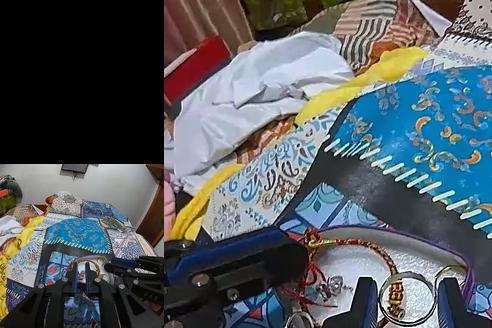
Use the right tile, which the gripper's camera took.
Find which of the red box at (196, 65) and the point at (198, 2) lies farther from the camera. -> Of the pair the red box at (196, 65) and the point at (198, 2), the one farther out is the point at (198, 2).
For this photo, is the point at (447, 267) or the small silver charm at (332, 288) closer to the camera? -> The point at (447, 267) and the small silver charm at (332, 288) differ in depth, and the closer of them is the point at (447, 267).
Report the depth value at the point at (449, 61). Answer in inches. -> From where the picture was taken, the point at (449, 61) is about 17.9 in away.
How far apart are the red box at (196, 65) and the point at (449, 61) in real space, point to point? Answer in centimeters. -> Going straight from the red box at (196, 65) to the point at (449, 61) covers 87.5 cm.
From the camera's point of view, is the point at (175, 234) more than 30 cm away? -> Yes.
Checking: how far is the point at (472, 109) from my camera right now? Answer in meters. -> In this image, the depth of the point at (472, 109) is roughly 0.238 m.
